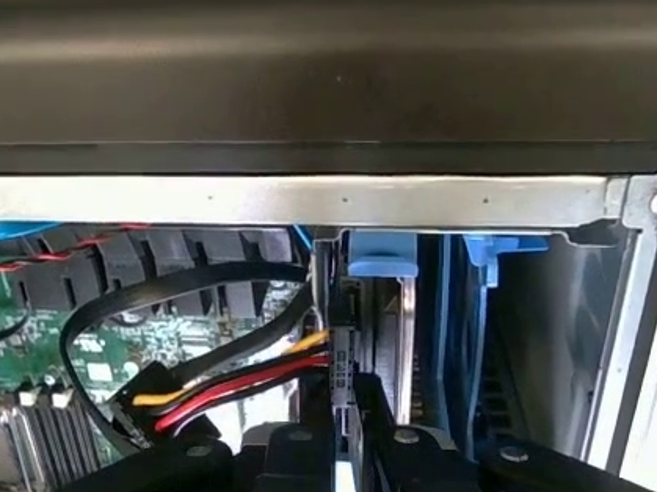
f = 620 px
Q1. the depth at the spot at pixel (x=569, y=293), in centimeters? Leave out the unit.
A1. 18.5

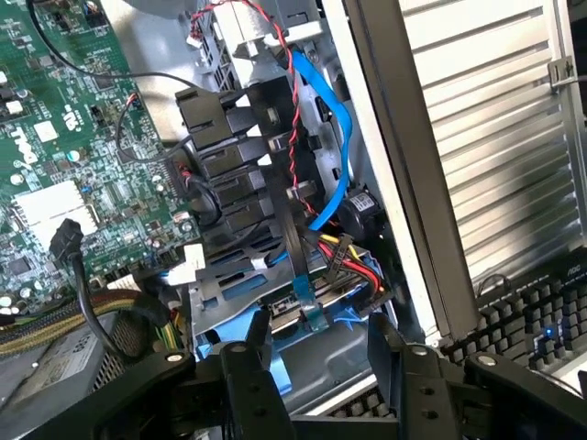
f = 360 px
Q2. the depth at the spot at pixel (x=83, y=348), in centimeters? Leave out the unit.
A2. 23.4

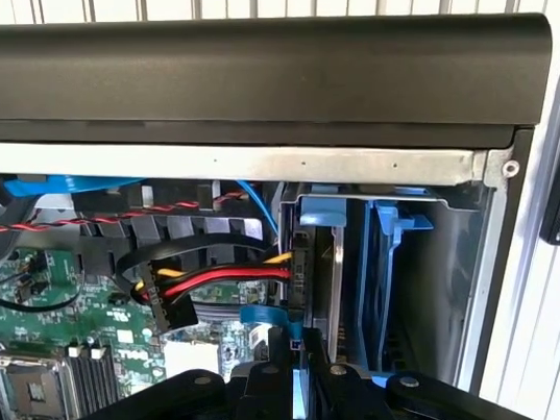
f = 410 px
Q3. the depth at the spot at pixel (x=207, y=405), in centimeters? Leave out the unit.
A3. 9.2

